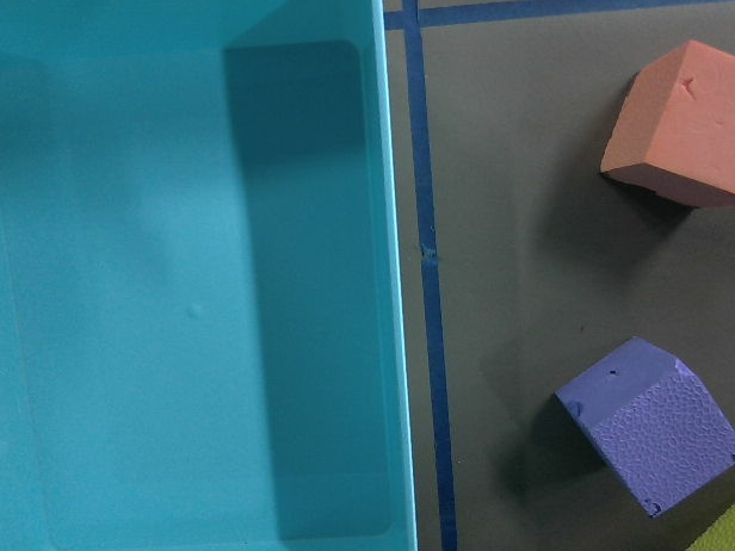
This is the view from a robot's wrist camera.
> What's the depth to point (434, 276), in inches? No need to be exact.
13 in
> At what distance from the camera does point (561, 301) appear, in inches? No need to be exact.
13 in
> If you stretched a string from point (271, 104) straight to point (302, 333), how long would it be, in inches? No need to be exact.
5 in
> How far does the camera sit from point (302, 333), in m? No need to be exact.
0.34 m
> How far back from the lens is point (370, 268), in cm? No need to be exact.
33 cm
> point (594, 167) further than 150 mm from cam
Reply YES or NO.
YES
